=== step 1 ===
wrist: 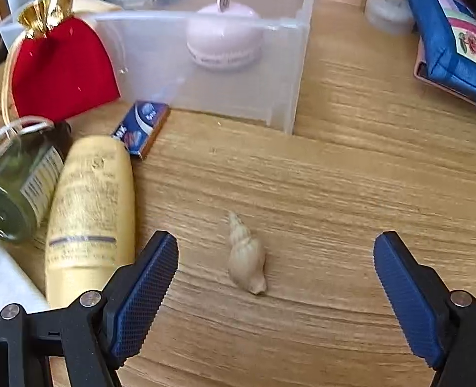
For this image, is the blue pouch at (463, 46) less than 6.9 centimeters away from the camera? No
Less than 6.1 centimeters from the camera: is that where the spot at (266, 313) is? No
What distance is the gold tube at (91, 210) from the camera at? 13.5 centimeters
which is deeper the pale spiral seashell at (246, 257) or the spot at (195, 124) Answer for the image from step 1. The spot at (195, 124)
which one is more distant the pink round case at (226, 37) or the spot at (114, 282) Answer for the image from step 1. The pink round case at (226, 37)
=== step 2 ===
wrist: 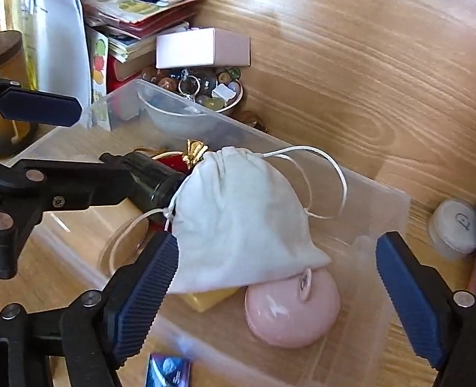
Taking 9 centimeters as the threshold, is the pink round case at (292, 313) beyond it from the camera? Yes
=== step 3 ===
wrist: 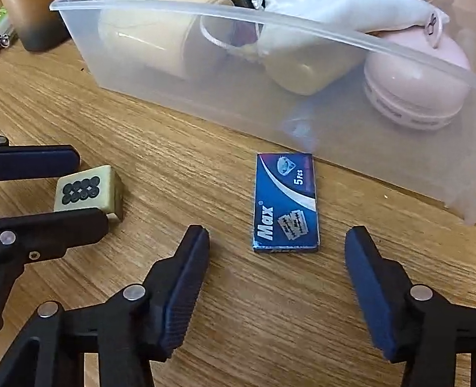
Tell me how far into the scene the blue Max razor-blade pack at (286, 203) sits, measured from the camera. 13.1 centimeters
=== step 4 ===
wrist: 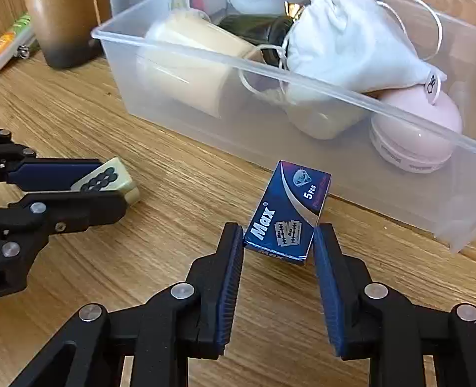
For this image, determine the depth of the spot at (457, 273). 13.8 centimeters
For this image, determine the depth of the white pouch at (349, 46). 15.8 centimeters
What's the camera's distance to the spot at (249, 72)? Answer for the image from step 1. 16.4 centimeters
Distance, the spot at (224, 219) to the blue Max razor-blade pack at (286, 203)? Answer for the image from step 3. 2.9 centimeters
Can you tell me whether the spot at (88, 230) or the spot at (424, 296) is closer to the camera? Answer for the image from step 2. The spot at (424, 296)
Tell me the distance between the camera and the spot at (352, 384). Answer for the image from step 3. 9.7 centimeters
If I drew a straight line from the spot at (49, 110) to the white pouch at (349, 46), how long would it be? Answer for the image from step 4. 25.7 centimeters
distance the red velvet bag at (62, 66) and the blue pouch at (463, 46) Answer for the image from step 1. 28.7 centimeters
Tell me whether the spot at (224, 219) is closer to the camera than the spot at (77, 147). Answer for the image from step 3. Yes
